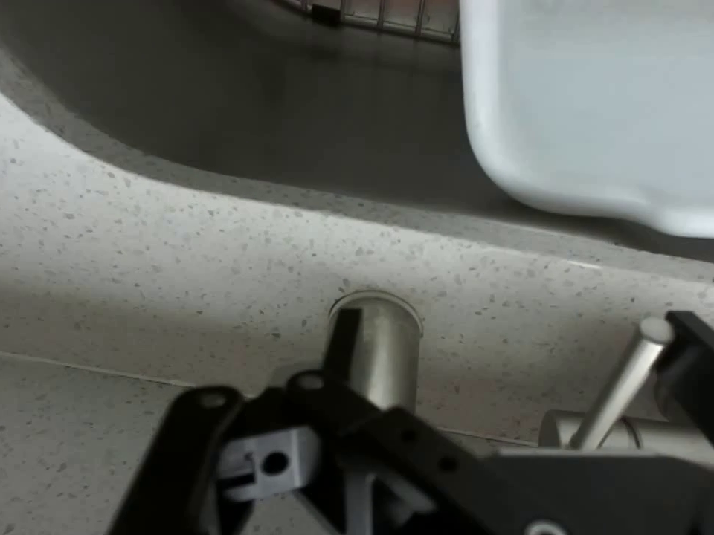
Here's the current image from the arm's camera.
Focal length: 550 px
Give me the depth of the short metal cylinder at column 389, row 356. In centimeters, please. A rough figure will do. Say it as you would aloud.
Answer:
Twenty-three centimetres
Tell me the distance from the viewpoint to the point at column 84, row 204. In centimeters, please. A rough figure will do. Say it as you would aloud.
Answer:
Twenty-five centimetres
